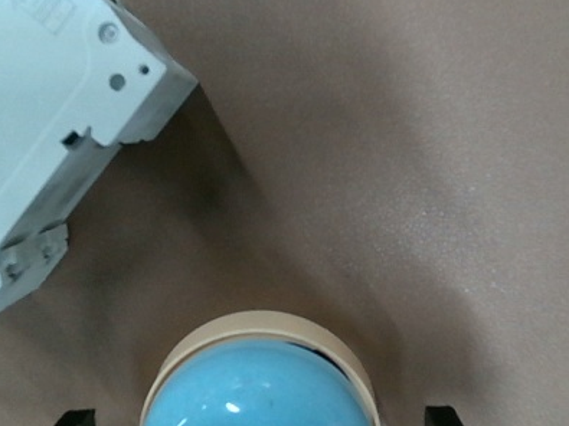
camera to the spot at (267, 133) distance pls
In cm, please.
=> 14.4 cm
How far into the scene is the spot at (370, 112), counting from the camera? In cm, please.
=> 14.2 cm
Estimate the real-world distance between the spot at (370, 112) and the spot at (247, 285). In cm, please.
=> 5.6 cm
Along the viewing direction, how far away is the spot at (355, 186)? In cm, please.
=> 14.5 cm
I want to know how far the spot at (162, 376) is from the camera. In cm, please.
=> 14.4 cm
